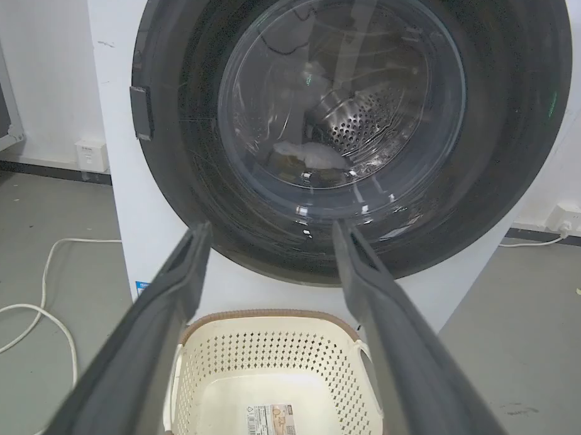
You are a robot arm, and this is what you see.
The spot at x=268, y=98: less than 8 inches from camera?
no
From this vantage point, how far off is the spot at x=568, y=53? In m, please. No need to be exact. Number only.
0.30
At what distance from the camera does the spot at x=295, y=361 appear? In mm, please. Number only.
595
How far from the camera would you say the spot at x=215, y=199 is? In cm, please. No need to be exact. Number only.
43
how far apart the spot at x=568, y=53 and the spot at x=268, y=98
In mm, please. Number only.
323
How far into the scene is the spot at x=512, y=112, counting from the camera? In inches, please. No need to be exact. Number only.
13
